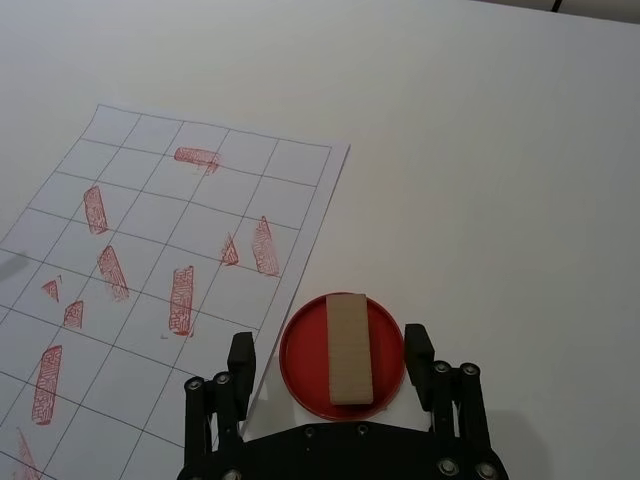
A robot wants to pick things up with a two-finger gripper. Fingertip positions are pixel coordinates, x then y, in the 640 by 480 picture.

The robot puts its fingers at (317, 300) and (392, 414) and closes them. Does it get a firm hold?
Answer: Yes

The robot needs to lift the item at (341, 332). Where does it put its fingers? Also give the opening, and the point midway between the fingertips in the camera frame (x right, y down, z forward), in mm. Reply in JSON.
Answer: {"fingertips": [[310, 355], [391, 353]], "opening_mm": 40, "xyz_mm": [16, 57, 195]}

